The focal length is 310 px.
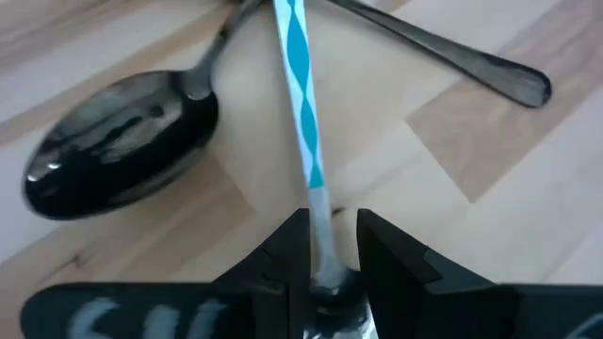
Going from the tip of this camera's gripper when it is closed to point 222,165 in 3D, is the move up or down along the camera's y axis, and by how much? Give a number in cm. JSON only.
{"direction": "up", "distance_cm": 2.1}

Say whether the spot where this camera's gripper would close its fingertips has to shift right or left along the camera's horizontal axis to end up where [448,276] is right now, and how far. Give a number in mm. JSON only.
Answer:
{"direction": "right", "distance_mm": 18}

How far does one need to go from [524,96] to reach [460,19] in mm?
48

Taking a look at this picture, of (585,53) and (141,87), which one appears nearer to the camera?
(141,87)

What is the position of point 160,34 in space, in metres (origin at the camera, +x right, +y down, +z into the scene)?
(-0.059, -0.055, 0.122)

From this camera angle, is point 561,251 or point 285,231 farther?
point 561,251

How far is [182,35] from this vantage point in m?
0.124

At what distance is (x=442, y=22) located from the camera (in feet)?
0.471

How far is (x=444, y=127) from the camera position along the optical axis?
0.437 ft

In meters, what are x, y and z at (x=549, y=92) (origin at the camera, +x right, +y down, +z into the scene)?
(0.117, -0.038, 0.144)

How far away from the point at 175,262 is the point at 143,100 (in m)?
0.057

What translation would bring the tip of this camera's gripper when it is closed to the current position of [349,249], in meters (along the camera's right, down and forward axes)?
(0.006, 0.011, 0.007)

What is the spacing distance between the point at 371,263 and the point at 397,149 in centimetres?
5.8

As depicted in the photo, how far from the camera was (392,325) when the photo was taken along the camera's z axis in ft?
0.238

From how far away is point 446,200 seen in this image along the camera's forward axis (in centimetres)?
12.7

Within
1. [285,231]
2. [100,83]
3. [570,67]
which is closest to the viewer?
[285,231]

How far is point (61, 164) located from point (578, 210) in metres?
0.203

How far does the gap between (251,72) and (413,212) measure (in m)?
0.087

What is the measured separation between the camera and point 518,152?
13.6 cm

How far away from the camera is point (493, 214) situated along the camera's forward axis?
128mm

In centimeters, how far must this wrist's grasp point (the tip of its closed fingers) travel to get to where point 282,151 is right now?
3.5

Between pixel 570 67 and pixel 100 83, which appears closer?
pixel 100 83

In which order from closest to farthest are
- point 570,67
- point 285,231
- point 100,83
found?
point 285,231
point 100,83
point 570,67

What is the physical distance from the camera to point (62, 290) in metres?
0.035

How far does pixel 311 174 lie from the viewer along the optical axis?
4.65 inches

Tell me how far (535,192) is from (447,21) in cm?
8.9

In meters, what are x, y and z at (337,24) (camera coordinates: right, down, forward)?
(0.014, -0.066, 0.135)
